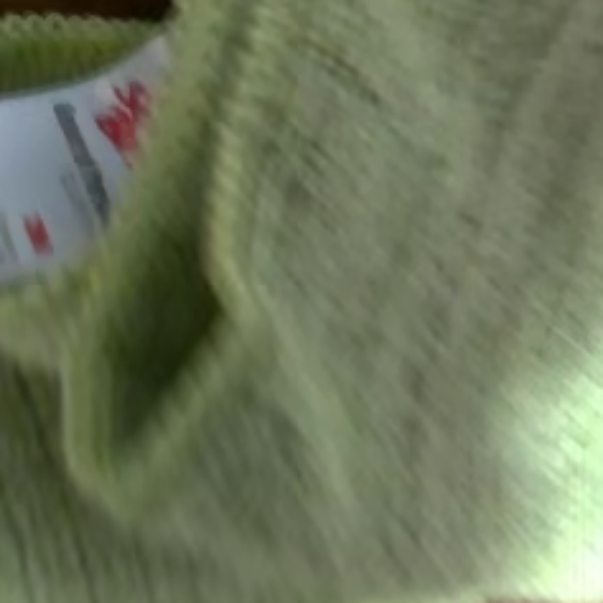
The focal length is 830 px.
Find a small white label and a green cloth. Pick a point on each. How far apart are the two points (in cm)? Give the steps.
Small white label: at (6, 166), depth: about 9.6 cm
Green cloth: at (192, 375), depth: about 9.9 cm
Offset across the image: about 3.2 cm
Depth offset = 9.9 - 9.6 = 0.3 cm
Total distance = sqrt(offset across the image^2 + depth offset^2) = sqrt(3.2^2 + 0.3^2) = 3.2 cm
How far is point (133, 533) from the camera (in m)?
0.110
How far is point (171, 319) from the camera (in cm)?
9.7
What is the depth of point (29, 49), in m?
0.104
